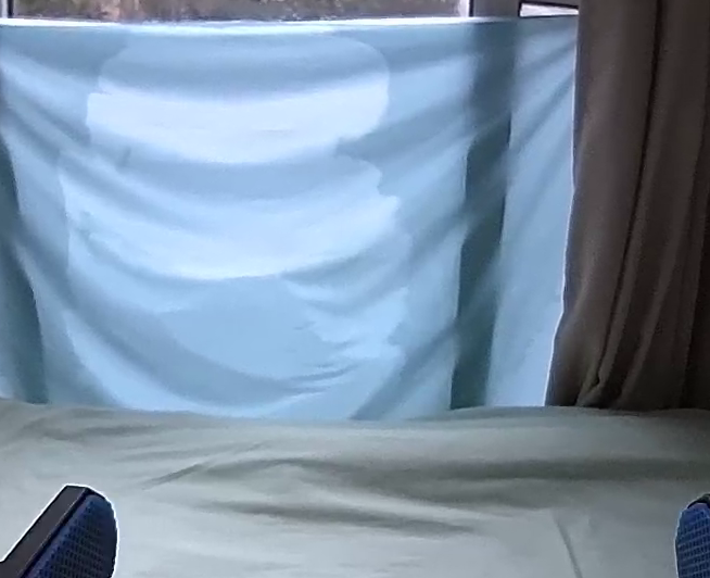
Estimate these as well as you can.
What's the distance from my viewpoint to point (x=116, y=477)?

Roughly 90.1 centimeters

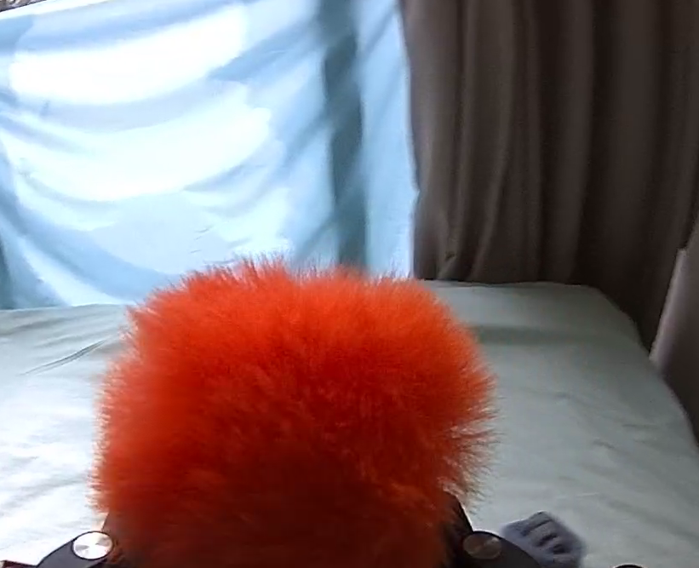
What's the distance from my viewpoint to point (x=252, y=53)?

Roughly 91.5 centimeters

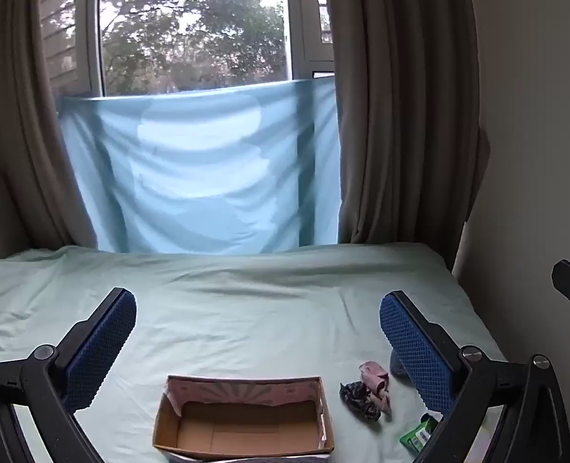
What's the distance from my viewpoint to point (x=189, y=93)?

Roughly 99.3 centimeters

